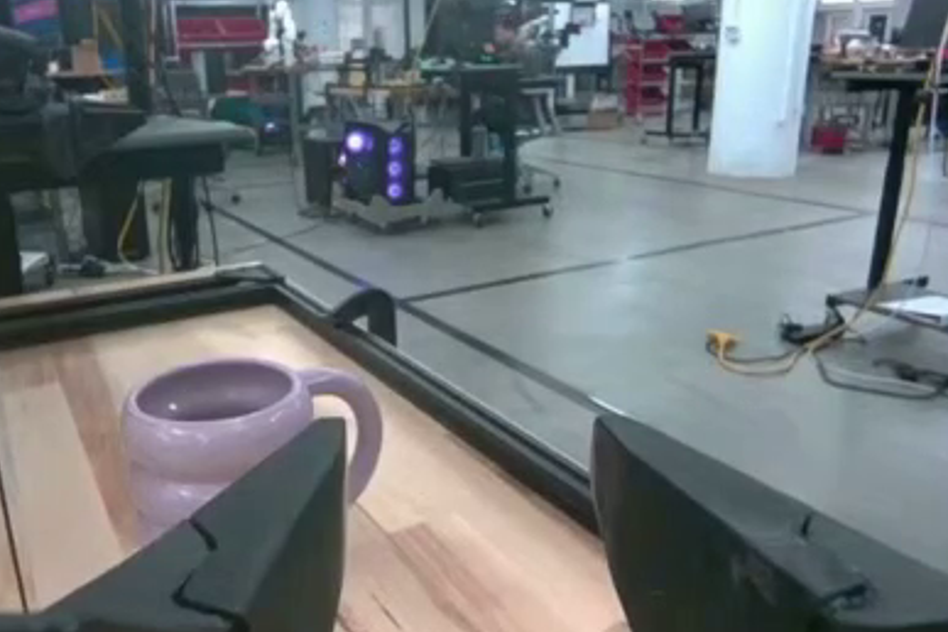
If I'm looking through this camera, how far away is the purple mug at (233,439)?
33.4 centimetres.
gripper to the purple mug at (233,439): go left or go right?
Left.
